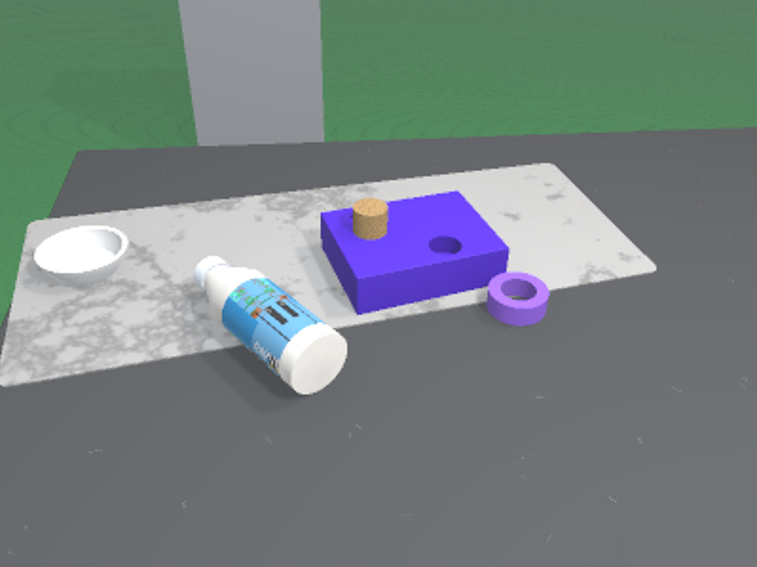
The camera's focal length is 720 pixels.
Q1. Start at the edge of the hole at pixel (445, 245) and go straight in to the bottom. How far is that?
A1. 18 mm

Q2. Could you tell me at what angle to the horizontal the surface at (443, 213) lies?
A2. 0°

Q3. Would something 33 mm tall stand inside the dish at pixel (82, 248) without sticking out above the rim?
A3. nope

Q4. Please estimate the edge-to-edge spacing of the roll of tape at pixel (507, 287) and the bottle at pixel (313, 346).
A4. 142 mm

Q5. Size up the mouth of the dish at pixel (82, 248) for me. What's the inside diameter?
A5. 66 mm

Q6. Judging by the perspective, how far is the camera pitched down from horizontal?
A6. 37°

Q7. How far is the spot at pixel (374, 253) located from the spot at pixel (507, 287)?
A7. 124 mm

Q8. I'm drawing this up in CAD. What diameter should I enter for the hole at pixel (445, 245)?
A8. 30 mm

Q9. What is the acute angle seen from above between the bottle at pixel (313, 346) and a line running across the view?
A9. 49°

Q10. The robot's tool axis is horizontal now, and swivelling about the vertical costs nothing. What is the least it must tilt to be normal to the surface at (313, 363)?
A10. 0°

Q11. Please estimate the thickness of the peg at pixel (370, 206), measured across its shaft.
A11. 31 mm

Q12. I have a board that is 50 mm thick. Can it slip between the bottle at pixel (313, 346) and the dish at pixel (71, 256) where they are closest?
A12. yep

